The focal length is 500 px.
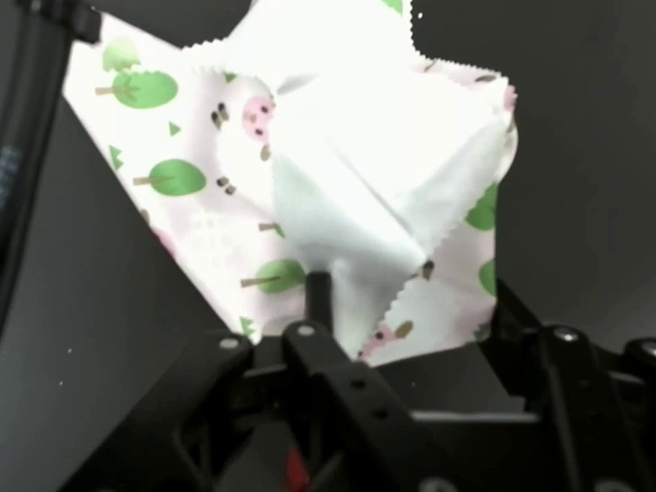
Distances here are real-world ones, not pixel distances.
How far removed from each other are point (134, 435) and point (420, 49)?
171 millimetres

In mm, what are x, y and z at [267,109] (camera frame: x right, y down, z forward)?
(-19, -42, 154)

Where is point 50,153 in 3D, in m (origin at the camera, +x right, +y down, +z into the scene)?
(-0.092, -0.031, 0.165)

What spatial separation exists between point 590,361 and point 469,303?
4.3 cm

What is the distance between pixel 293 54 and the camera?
0.144 m

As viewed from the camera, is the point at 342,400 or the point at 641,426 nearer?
the point at 342,400

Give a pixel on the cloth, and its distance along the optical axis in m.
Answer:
(347, 164), 0.132 m

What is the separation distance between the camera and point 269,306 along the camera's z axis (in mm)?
172

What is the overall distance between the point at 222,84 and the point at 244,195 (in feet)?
0.116

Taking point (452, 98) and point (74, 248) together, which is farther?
point (74, 248)

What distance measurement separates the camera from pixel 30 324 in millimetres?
167

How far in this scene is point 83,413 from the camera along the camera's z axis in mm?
175

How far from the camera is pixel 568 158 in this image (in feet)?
0.731

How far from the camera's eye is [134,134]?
0.519 ft

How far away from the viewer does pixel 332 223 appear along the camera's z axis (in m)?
0.138

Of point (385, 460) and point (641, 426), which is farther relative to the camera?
point (641, 426)

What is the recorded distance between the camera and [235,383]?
0.107 metres

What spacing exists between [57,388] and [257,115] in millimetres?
117
